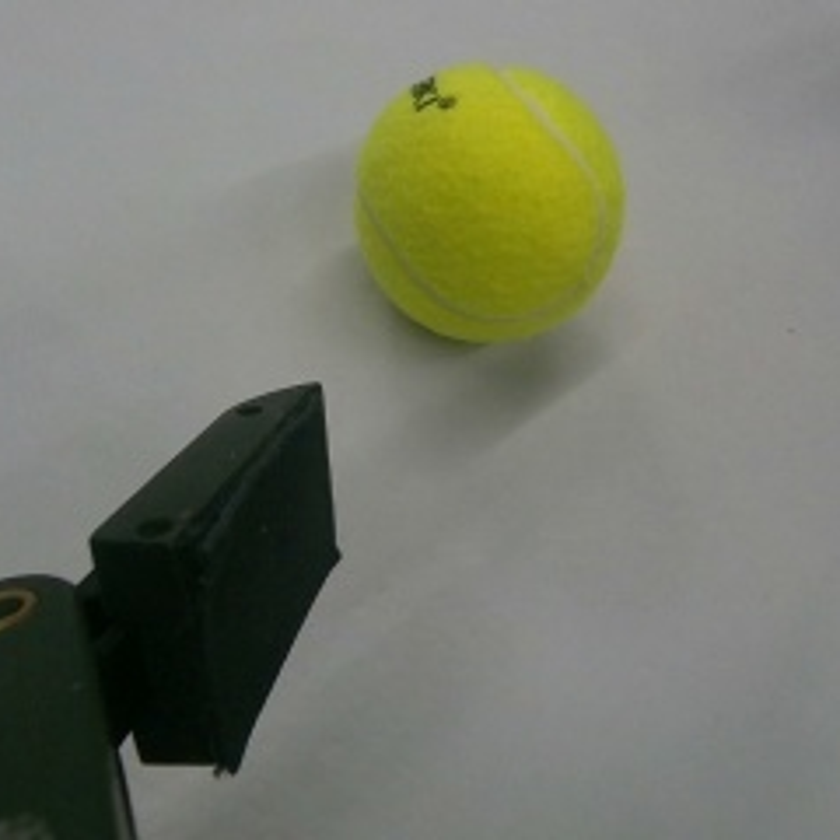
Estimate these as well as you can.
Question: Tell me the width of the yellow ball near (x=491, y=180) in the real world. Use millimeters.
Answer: 60 millimeters

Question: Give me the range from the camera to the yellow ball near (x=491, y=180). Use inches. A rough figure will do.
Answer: 6 inches

